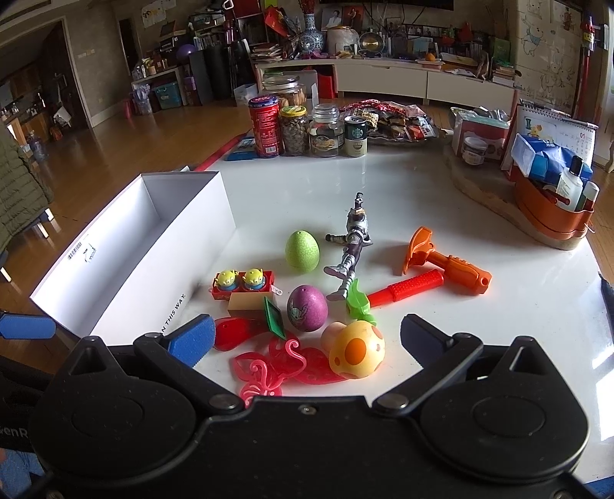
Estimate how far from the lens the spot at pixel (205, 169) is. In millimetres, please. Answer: 694 millimetres.
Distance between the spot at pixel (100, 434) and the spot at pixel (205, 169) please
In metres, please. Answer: 0.740 metres.
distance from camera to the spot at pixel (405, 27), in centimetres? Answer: 184.0 centimetres.
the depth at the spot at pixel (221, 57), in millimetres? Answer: 2196 millimetres.
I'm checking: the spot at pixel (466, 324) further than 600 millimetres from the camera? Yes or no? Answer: No.
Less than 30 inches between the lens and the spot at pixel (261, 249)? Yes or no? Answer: Yes.
